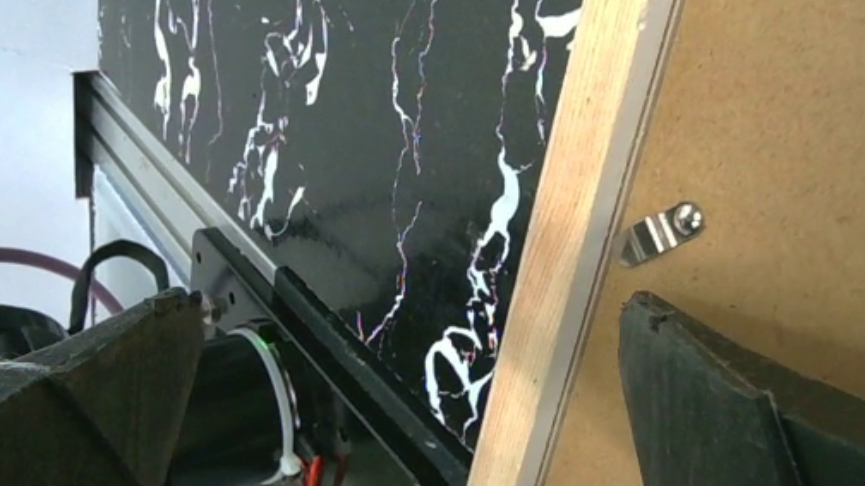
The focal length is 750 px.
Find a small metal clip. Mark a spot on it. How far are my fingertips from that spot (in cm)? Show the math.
Where the fingertips would meet: at (403, 308), depth ~ 14.9 cm
Small metal clip: at (670, 225), depth ~ 14.8 cm
Ahead = object depth - fingertip depth = 14.8 - 14.9 = -0.1 cm
Right of the fingertips ~ 5.3 cm
Down from the fingertips ~ -1.7 cm
Distance = sqrt(ahead**2 + right**2 + down**2) = sqrt((-0.1)**2 + 5.3**2 + (-1.7)**2) = 5.6 cm
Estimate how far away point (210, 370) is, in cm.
28.0
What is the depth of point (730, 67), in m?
0.14
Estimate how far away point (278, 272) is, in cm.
31.8
